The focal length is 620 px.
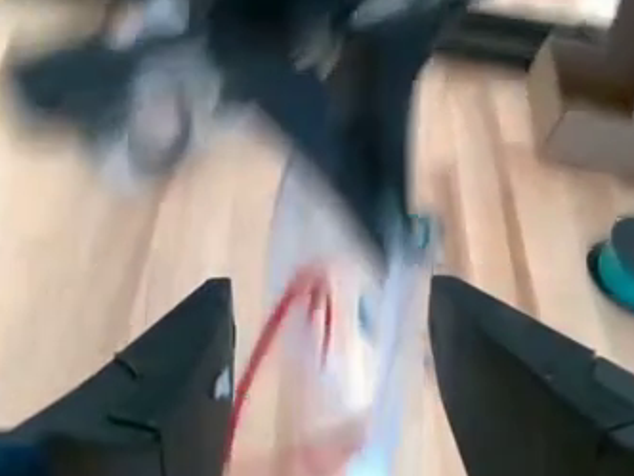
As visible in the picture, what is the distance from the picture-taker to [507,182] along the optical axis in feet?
1.66

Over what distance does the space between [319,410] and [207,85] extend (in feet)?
0.77

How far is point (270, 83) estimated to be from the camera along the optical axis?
7.08 inches

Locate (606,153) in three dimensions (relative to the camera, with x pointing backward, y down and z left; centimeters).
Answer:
(-51.9, -7.0, -23.7)

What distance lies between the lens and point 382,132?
0.633 ft

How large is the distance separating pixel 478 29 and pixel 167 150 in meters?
0.33

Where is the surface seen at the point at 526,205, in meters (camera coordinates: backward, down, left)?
(-0.493, -0.026, -0.163)

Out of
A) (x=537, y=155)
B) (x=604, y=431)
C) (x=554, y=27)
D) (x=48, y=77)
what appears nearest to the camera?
(x=604, y=431)

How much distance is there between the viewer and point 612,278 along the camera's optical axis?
1.495 feet

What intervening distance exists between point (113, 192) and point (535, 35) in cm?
43.2

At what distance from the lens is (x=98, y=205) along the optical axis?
0.41 metres

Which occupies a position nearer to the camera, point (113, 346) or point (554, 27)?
point (113, 346)

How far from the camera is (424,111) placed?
0.53m

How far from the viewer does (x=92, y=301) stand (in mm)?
371

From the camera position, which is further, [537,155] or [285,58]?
[537,155]

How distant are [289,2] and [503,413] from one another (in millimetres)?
134

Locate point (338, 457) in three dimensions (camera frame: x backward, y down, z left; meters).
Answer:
(-0.351, 0.122, -0.011)

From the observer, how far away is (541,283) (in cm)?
45.2

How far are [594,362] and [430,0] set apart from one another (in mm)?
134

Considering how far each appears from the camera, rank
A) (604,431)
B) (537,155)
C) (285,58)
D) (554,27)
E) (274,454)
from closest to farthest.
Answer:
(604,431) < (285,58) < (274,454) < (537,155) < (554,27)

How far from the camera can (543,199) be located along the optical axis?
1.646ft

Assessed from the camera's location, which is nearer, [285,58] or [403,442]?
[285,58]
